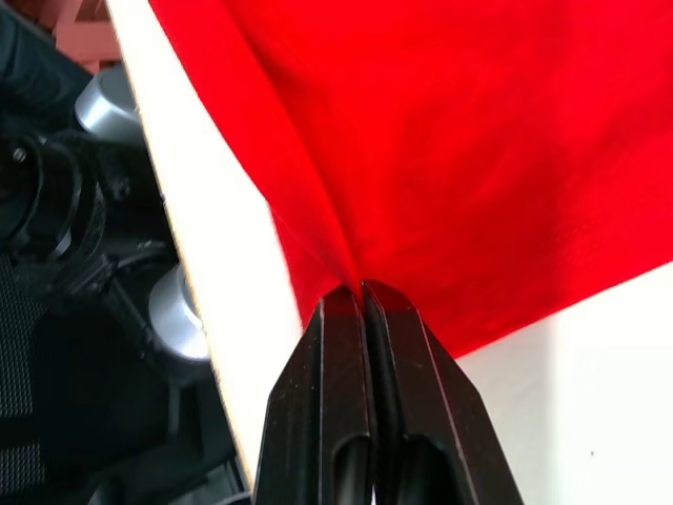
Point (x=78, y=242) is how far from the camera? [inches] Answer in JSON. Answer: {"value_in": 10.6}
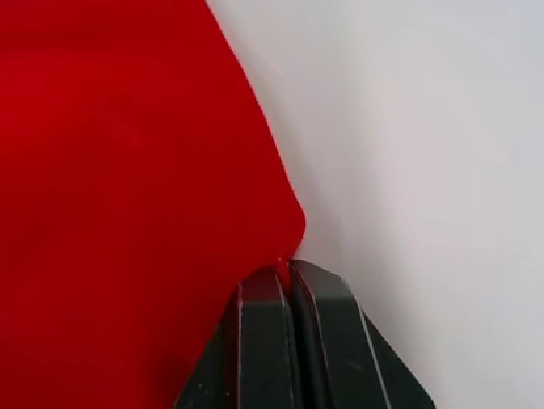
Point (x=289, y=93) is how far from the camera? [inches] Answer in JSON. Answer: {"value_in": 4.8}
